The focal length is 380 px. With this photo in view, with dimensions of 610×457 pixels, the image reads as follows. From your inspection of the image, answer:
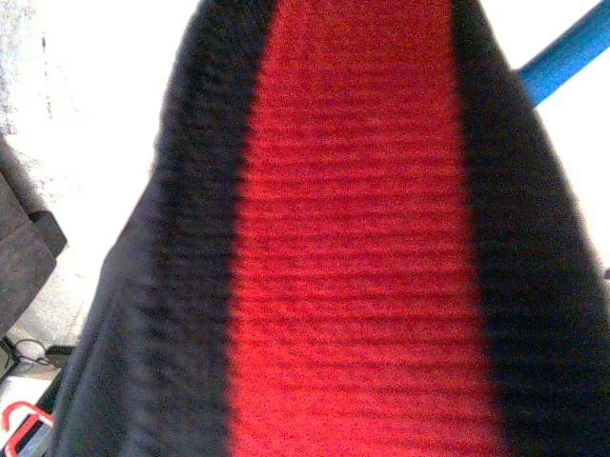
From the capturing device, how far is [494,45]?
67 millimetres

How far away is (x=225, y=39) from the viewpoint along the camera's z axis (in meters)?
0.072

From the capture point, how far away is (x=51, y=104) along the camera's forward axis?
81.5 centimetres
